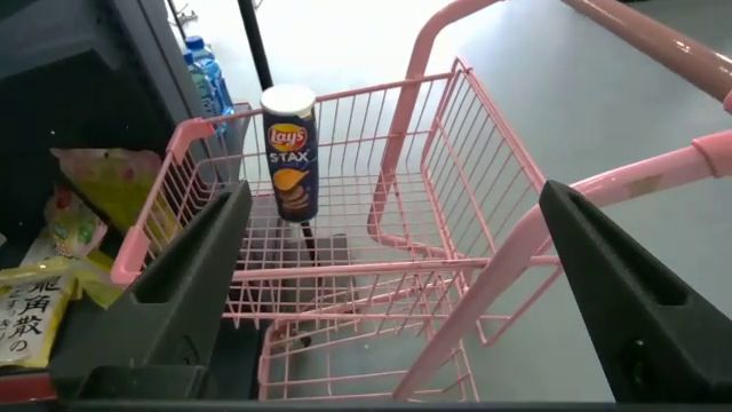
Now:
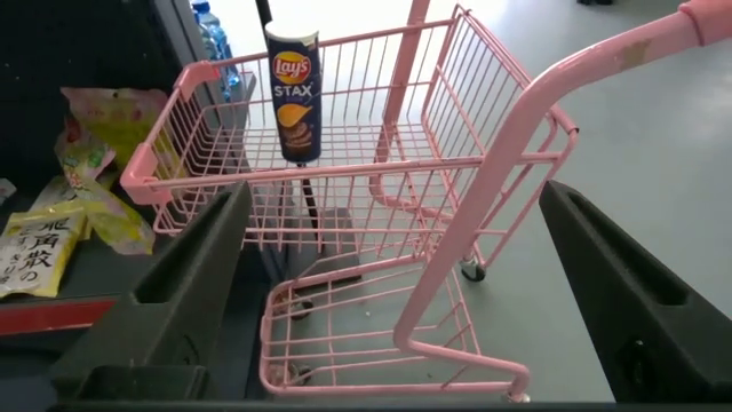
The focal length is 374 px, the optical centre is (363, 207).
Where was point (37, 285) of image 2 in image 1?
[26, 355]
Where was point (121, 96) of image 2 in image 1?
[112, 156]
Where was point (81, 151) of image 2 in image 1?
[71, 221]
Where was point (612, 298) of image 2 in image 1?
on the gripper
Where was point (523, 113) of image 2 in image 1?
[528, 232]
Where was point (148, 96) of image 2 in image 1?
[139, 156]
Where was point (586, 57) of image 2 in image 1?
[595, 184]
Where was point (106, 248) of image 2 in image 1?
[99, 309]
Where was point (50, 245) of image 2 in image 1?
[41, 309]
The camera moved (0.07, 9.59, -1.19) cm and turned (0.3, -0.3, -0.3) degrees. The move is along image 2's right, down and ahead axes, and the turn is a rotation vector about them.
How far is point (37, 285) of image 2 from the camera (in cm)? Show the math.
Same point in image 1: (26, 355)
Lens distortion: small
With the camera's turn undone = (26, 355) rotated by (-0.3, 0.3, 0.3) degrees = (28, 355)
Parallax in y = 355 − 285 = 70 px
Pixels from centre = 355 − 207 = 148 px
Depth = (focal length × move down − pixels from centre × move ahead) ÷ parallax = (374 × 9.59 − 148 × (-1.19)) ÷ 70 = (3586.66 − (-176.12)) ÷ 70 = 3762.78 ÷ 70 = 53.8 cm
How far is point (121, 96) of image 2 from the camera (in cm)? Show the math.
Same point in image 1: (112, 156)
Lens distortion: small
With the camera's turn undone = (112, 156) rotated by (-0.3, 0.3, 0.3) degrees = (115, 157)
Parallax in y = 157 − 96 = 61 px
Pixels from centre = 157 − 207 = -50 px
Depth = (focal length × move down − pixels from centre × move ahead) ÷ parallax = (374 × 9.59 − (-50) × (-1.19)) ÷ 61 = (3586.66 − 59.5) ÷ 61 = 3527.16 ÷ 61 = 57.8 cm
